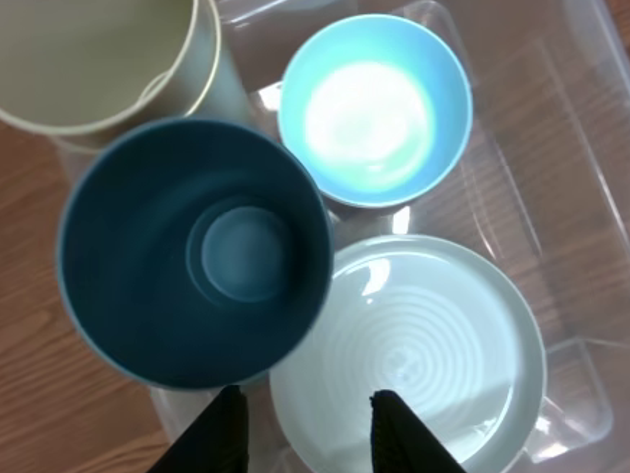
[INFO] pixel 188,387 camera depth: 159 mm.
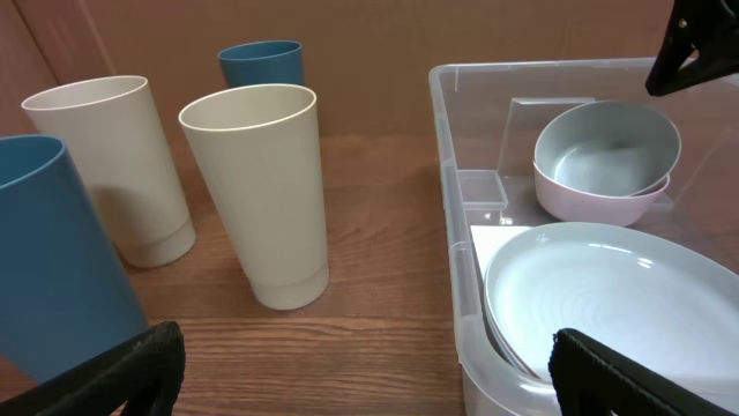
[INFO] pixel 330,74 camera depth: 562 mm.
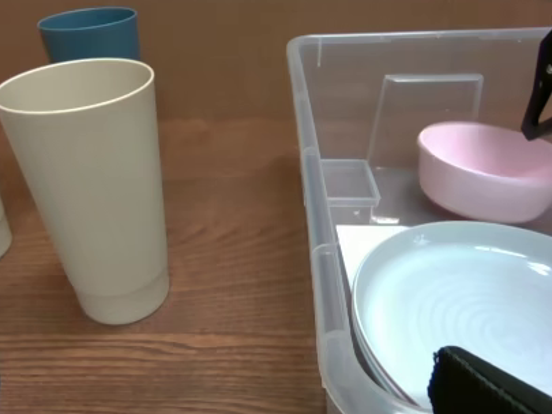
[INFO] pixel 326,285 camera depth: 170 mm.
